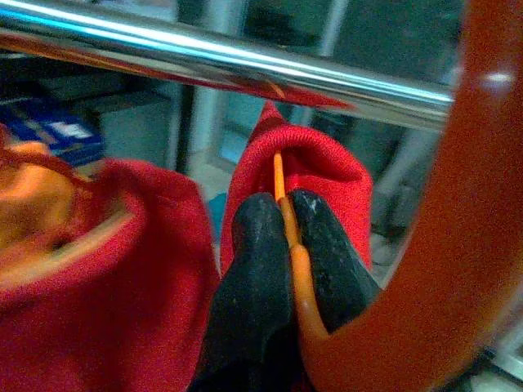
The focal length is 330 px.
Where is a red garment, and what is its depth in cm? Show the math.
Location: (319, 165)
Endpoints: (229, 187), (371, 189)
Size in pixels = sqrt((371 - 229)**2 + (189 - 187)**2) = 142 px
Real size ~ 5.2 cm
Distance from the camera = focal length * real size / size in pixels = 330 * 5.2 / 142 = 12.1 cm
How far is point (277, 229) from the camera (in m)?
0.074
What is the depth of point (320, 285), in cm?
6.0
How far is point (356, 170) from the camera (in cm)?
11.8
